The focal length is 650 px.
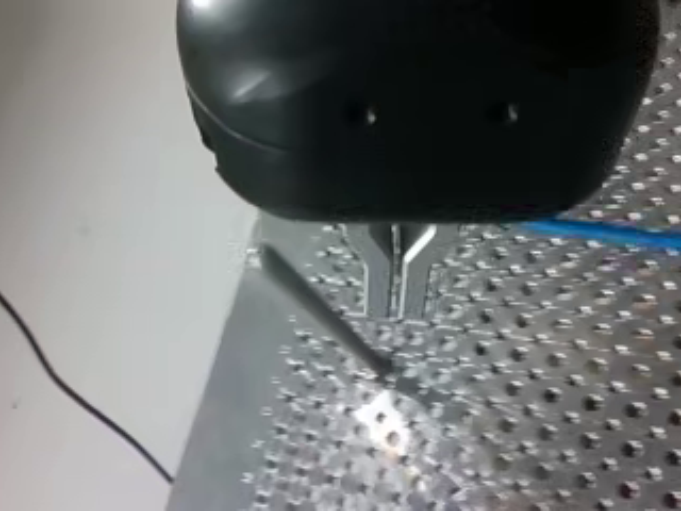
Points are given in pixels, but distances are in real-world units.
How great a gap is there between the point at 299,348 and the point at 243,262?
0.08m

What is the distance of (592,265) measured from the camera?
366mm

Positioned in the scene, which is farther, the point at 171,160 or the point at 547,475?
the point at 171,160

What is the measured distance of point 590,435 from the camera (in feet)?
1.08

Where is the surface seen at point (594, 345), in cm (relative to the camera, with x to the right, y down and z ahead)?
(13.7, 4.9, 34.7)

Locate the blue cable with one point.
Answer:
[654,239]

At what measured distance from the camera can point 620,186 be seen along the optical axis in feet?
1.25

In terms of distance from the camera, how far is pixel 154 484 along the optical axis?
0.41 m

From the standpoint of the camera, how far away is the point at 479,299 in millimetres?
380

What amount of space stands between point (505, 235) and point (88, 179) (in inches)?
13.95

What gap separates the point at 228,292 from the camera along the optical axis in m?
0.45

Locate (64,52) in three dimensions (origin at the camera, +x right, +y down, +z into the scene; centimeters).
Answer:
(-27.9, -20.6, 66.7)

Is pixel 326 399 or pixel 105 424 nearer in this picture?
pixel 326 399

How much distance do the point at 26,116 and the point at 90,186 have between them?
0.498ft

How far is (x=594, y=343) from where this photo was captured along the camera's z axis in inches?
13.67

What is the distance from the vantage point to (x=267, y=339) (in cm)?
41.8

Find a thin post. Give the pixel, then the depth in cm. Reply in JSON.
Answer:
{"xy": [324, 316], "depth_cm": 30.4}

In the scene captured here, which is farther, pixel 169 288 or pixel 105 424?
pixel 169 288

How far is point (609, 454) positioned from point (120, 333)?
1.084ft
